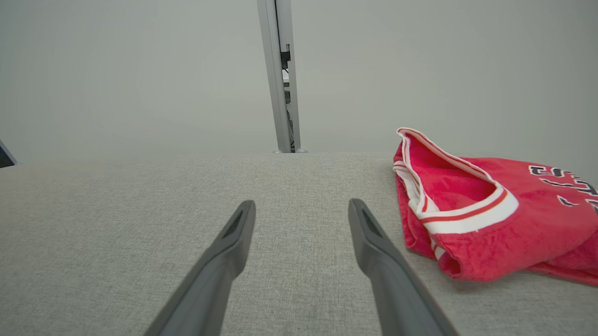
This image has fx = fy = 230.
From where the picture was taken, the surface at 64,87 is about 59 cm away.
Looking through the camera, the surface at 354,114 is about 56 cm away.
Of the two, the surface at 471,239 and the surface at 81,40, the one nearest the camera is the surface at 471,239.
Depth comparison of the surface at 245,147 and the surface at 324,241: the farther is the surface at 245,147.
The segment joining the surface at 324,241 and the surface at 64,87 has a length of 81 cm.
